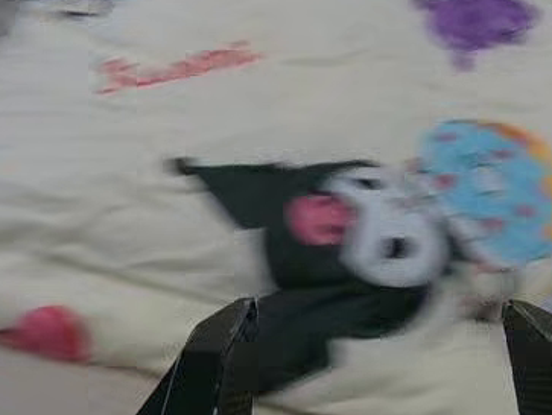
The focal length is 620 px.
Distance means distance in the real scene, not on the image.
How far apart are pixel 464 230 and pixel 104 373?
0.864 ft

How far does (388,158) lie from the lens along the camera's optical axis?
0.472m

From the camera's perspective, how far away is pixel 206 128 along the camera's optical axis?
48.7cm

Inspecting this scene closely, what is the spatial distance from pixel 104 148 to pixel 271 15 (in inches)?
8.12

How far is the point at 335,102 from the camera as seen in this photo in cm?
51.3

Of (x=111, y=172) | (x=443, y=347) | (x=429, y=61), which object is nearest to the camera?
(x=443, y=347)

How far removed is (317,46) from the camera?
0.558 metres

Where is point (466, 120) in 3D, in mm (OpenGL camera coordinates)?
(156, 71, -505)

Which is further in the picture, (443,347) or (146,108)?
(146,108)

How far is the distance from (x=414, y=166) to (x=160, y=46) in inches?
9.52

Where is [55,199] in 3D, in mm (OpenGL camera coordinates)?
(-152, 4, -448)

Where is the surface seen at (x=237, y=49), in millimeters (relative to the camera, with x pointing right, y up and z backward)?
(-32, 135, -551)

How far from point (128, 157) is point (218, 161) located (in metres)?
0.065

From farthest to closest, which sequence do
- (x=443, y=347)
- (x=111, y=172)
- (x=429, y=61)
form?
1. (x=429, y=61)
2. (x=111, y=172)
3. (x=443, y=347)

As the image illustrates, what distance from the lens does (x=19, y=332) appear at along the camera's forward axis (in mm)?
422

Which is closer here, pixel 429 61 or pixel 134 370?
pixel 134 370

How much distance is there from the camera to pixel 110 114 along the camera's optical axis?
0.496 metres

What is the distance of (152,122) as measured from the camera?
0.491m

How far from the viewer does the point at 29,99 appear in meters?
0.512

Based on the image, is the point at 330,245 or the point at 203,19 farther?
the point at 203,19

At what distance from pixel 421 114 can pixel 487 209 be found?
104 mm

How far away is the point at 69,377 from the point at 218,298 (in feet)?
0.359

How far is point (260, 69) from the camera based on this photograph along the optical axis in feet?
1.763
